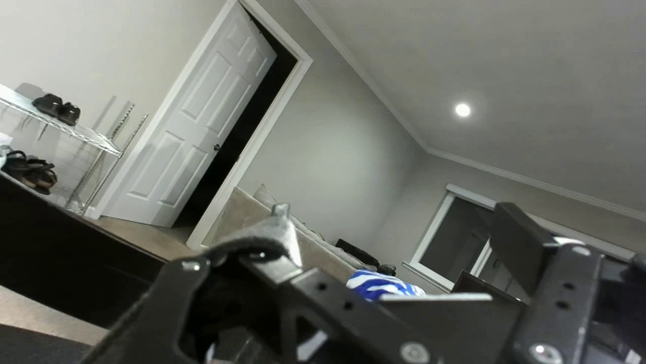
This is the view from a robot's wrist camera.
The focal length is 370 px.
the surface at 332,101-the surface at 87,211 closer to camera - the surface at 87,211
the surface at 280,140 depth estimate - 11.7 ft
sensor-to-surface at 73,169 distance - 8.8 ft
